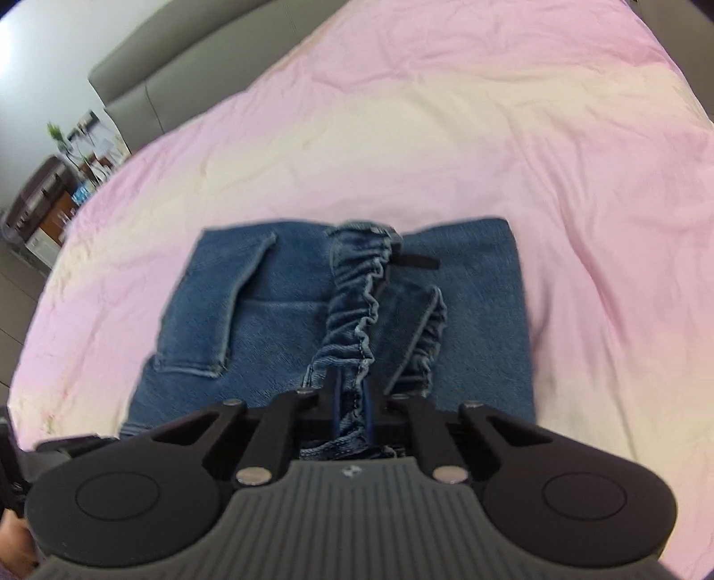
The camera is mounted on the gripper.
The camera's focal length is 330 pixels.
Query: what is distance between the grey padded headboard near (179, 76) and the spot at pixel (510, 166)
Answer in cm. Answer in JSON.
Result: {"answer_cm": 121.4}
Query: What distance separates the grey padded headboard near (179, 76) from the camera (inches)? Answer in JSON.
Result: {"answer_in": 34.8}
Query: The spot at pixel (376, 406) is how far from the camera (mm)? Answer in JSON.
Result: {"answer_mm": 100}
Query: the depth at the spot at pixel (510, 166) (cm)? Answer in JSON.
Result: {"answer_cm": 32.0}
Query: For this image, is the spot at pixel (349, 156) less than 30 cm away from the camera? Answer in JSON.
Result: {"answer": false}
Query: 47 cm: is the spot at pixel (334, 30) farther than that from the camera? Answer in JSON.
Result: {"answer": true}
